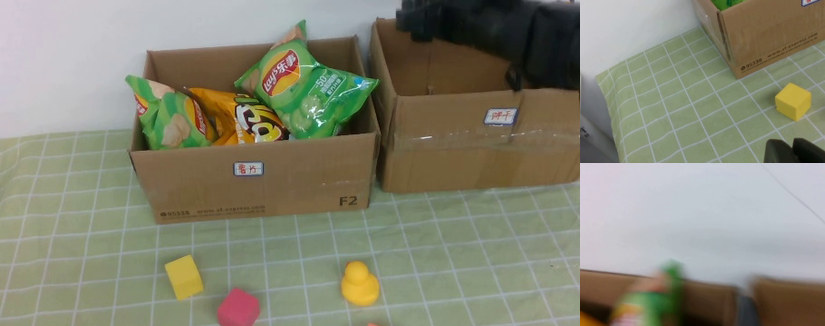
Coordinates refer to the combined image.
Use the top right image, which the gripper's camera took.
What does the yellow cube at (793, 101) measure across?
approximately 2.1 inches
please estimate depth for the yellow cube at (793, 101)
approximately 15.1 inches
